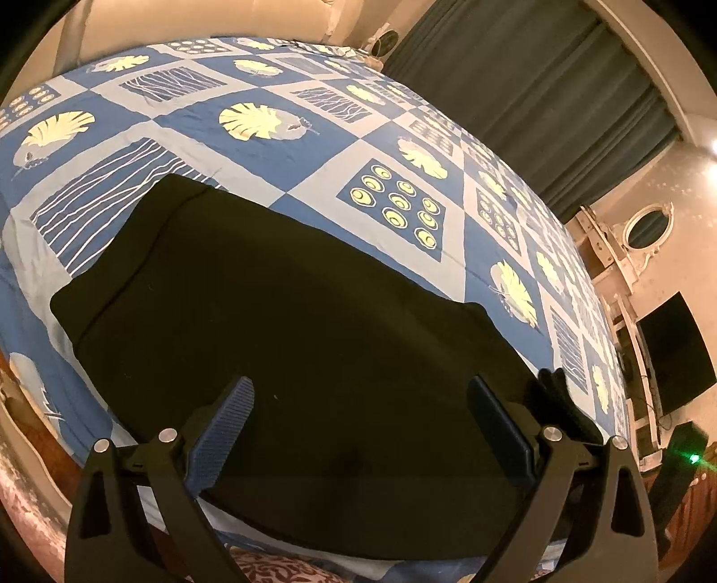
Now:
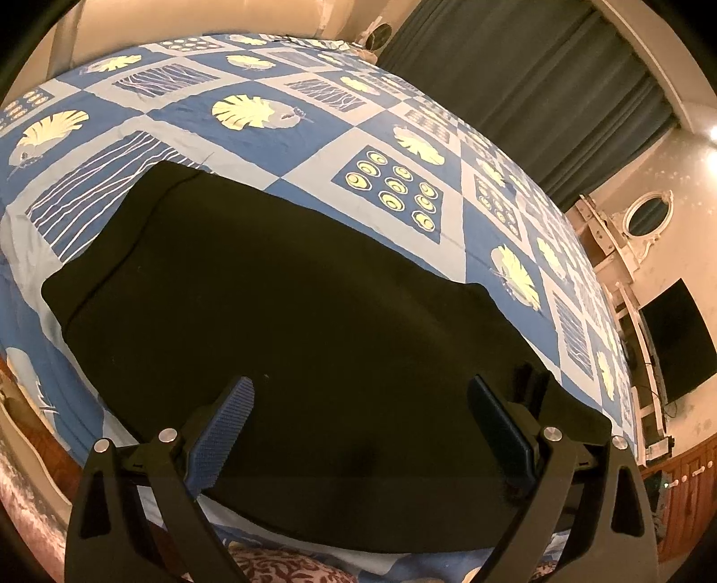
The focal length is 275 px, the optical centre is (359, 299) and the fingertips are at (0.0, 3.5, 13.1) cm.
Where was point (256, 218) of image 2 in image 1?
[264, 238]
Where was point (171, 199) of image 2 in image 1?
[179, 218]
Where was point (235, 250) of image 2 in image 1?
[243, 271]
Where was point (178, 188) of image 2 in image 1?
[186, 206]
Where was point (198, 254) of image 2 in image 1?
[206, 274]
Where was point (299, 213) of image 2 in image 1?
[304, 232]
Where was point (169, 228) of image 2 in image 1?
[178, 245]
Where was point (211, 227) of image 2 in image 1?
[219, 247]
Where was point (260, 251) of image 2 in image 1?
[268, 272]
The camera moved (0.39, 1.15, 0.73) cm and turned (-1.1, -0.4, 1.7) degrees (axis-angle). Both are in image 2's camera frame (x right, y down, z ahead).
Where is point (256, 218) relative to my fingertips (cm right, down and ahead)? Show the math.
Same point in image 1: (264, 238)
Lens distortion: too large to triangulate
Depth ≈ 17.4 cm
Right of the camera ≈ -7.0 cm
Down from the camera ≈ -5.6 cm
Offset = (right, down, depth) - fingertips = (-7.0, -5.6, 17.4) - (0.0, 3.5, 13.1) = (-7.0, -9.1, 4.3) cm
Between the fingers? no
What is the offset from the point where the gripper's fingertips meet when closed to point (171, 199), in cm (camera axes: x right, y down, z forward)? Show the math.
Same point in image 1: (179, 218)
Lens distortion: too large to triangulate
Depth ≈ 14.5 cm
Right of the camera ≈ -12.7 cm
Down from the camera ≈ -6.8 cm
Offset = (right, down, depth) - fingertips = (-12.7, -6.8, 14.5) - (0.0, 3.5, 13.1) = (-12.7, -10.3, 1.4) cm
Between the fingers? no
